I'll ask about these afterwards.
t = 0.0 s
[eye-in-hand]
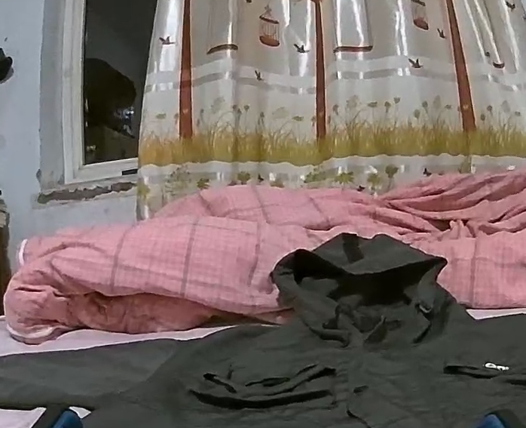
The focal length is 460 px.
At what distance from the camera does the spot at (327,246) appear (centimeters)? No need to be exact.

80

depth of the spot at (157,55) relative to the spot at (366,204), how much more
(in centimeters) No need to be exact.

41

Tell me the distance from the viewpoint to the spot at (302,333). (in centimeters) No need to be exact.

62

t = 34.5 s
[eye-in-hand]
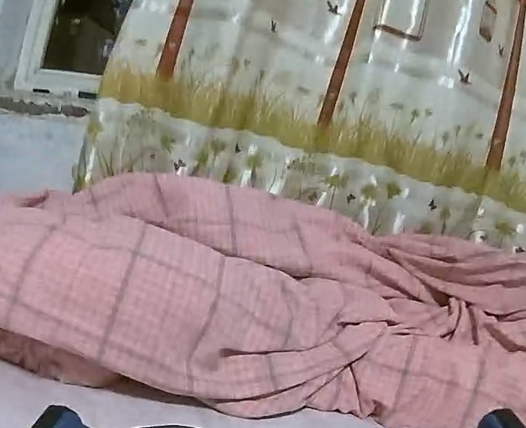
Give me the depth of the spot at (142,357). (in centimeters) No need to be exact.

50

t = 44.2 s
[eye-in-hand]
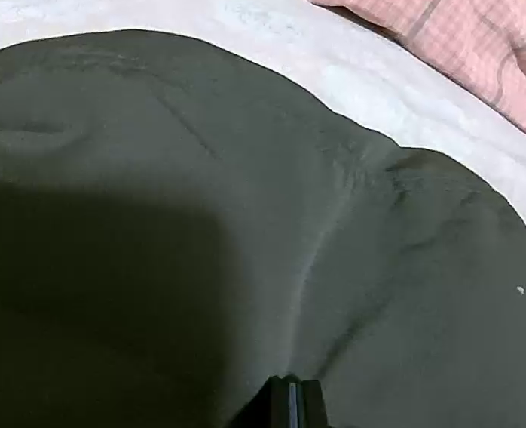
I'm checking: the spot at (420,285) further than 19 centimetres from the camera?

No.

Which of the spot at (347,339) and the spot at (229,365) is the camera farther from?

spot at (347,339)

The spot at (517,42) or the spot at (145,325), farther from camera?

spot at (517,42)

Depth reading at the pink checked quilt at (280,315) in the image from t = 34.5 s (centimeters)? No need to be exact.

61

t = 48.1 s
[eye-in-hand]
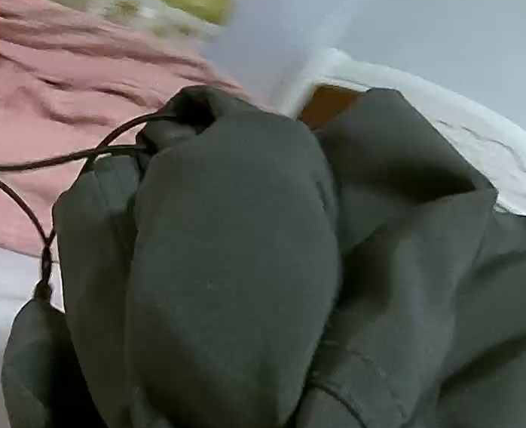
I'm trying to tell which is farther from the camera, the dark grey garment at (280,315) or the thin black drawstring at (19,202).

thin black drawstring

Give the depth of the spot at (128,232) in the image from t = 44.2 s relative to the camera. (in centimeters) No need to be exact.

11

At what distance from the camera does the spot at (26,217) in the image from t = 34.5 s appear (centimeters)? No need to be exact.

55

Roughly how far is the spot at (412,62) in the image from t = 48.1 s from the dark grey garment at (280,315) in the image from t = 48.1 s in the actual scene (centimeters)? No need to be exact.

142

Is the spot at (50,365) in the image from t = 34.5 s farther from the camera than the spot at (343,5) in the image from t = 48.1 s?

No.

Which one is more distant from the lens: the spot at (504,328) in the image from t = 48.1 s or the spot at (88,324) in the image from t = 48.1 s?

spot at (504,328) in the image from t = 48.1 s

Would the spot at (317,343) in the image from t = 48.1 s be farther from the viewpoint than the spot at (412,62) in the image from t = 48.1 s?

No.

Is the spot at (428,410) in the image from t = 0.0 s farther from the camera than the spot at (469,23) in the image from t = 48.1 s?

No.

